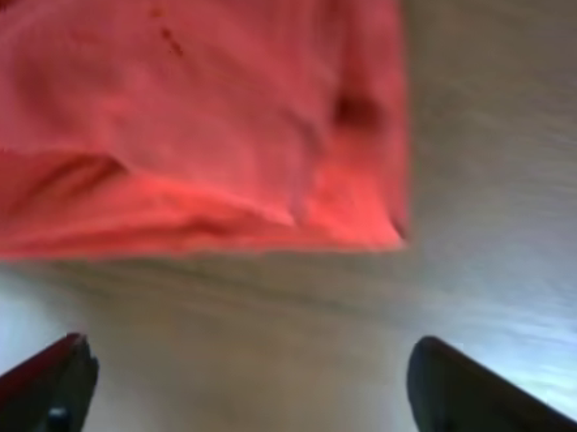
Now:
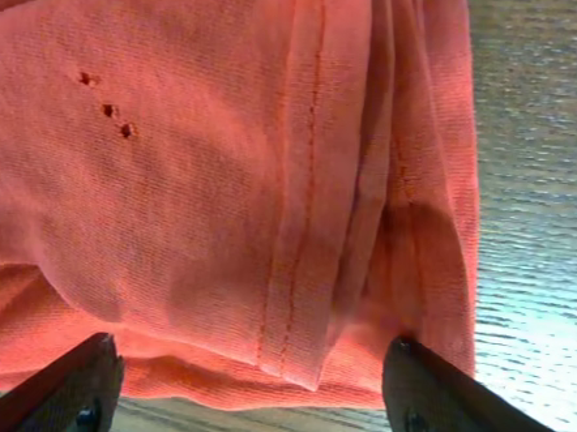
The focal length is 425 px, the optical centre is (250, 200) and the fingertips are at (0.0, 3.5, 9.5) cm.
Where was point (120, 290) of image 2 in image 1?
[166, 155]
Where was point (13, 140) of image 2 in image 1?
[103, 56]
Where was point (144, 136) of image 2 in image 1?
[187, 50]
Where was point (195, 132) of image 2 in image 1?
[220, 45]
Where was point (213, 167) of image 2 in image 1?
[230, 68]
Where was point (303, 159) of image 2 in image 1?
[289, 58]
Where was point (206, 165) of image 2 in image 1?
[226, 67]
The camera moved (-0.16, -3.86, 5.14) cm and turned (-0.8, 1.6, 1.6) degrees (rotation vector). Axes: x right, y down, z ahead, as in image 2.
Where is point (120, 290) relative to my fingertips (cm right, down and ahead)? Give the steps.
Same point in image 1: (166, 155)
Lens distortion: small
With the camera's turn undone = (166, 155) rotated by (0.8, -1.6, -1.6) degrees = (152, 151)
Disparity in y = 151 - 290 = -139 px
Pixels from centre = 151 - 200 = -49 px
Depth = (focal length * move down - pixels from centre * move ahead) / disparity = (425 * (-3.86) - (-49) * 5.14) / (-139) = (-1640.5 - (-251.86)) / (-139) = -1388.64 / (-139) = 10.0 cm
Right of the camera = (x - centre x) * depth / focal length = (120 - 250) * 10.0 / 425 = -3.1 cm
Down from the camera = (y - centre y) * depth / focal length = (290 - 200) * 10.0 / 425 = 2.1 cm
Offset = (right, down, depth) - fingertips = (-3.1, 2.1, 10.0) - (0.0, 3.5, 9.5) = (-3.1, -1.4, 0.5) cm
Between the fingers? maybe
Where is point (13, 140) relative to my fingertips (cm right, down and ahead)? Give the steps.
Same point in image 1: (103, 56)
Lens distortion: small
With the camera's turn undone = (103, 56) rotated by (0.8, -1.6, -1.6) degrees = (85, 52)
Disparity in y = 52 - 140 = -88 px
Pixels from centre = 52 - 200 = -148 px
Depth = (focal length * move down - pixels from centre * move ahead) / disparity = (425 * (-3.86) - (-148) * 5.14) / (-88) = (-1640.5 - (-760.72)) / (-88) = -879.78 / (-88) = 10.0 cm
Right of the camera = (x - centre x) * depth / focal length = (13 - 250) * 10.0 / 425 = -5.6 cm
Down from the camera = (y - centre y) * depth / focal length = (140 - 200) * 10.0 / 425 = -1.4 cm
Offset = (right, down, depth) - fingertips = (-5.6, -1.4, 10.0) - (0.0, 3.5, 9.5) = (-5.6, -4.9, 0.5) cm
Between the fingers? no
